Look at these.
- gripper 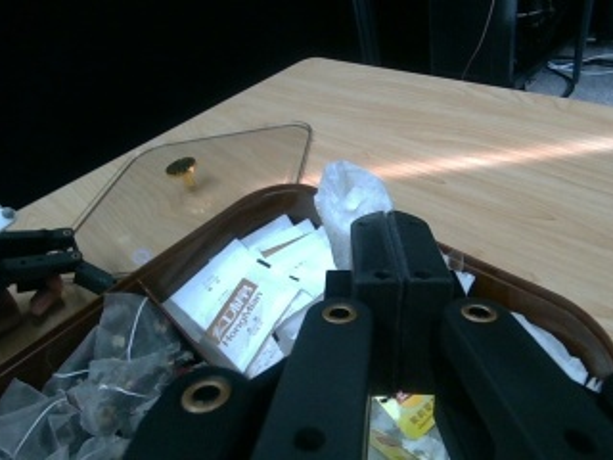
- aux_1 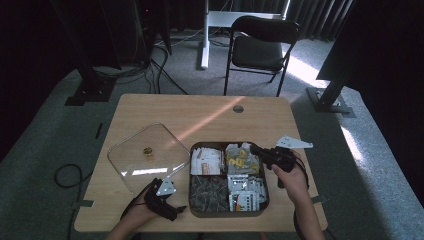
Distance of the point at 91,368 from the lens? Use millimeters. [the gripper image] Somewhere near 246 mm.
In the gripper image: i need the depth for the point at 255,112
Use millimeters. Around 594 mm.
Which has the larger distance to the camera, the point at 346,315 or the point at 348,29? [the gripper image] Probably the point at 348,29.
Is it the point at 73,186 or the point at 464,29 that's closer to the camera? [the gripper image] Should be the point at 73,186.
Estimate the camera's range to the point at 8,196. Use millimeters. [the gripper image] Approximately 914 mm.
